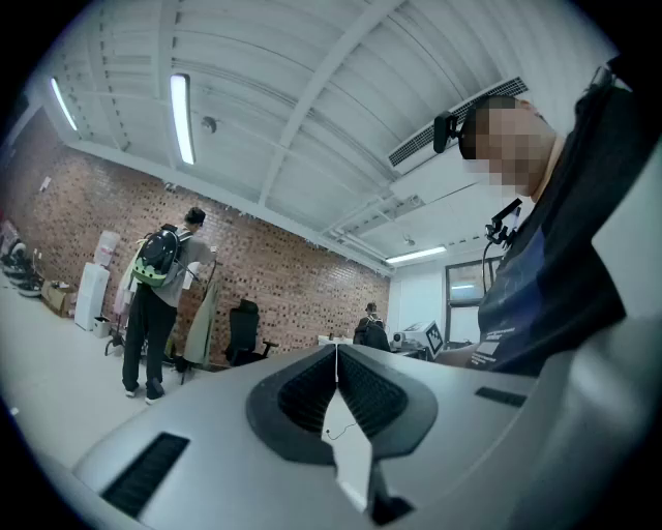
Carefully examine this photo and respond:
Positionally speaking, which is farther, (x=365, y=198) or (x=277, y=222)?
(x=277, y=222)

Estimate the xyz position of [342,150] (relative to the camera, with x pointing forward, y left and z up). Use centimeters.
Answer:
(163.3, -10.6, 139.5)

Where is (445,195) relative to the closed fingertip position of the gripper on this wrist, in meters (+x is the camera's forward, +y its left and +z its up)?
(1.423, -1.312, 0.898)

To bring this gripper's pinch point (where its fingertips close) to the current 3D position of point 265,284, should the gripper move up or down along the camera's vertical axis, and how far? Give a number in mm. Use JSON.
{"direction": "down", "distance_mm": 244}

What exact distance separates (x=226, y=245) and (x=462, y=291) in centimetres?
459.7

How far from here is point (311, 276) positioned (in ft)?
9.645

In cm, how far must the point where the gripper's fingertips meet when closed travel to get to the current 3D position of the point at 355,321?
346.7

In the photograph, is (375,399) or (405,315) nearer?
(375,399)

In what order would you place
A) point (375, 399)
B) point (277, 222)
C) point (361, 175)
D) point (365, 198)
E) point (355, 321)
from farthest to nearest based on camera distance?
point (355, 321) → point (277, 222) → point (365, 198) → point (361, 175) → point (375, 399)

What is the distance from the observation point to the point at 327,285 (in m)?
3.094

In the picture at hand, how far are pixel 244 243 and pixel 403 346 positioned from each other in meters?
2.642

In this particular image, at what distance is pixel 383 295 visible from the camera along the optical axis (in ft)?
12.969

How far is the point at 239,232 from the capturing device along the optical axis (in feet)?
7.562

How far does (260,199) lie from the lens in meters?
2.448

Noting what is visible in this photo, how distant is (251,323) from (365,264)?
273.6 centimetres

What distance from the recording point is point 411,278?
372.5 centimetres

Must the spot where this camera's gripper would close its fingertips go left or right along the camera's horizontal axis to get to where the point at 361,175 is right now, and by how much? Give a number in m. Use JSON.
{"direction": "right", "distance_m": 0.362}

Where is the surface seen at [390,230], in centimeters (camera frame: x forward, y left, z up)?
(289.3, -109.4, 69.5)

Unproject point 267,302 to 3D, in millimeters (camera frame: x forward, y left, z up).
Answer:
(2404, 1089, -601)

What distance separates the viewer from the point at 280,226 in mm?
2741

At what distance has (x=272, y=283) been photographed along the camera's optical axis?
8.221 ft

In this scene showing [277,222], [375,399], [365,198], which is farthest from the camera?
[277,222]

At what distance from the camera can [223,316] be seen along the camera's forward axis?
6.566 ft

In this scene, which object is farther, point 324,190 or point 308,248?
point 308,248

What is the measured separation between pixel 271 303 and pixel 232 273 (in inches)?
31.04

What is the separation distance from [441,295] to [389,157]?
3049mm

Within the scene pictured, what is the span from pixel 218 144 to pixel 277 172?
3.236ft
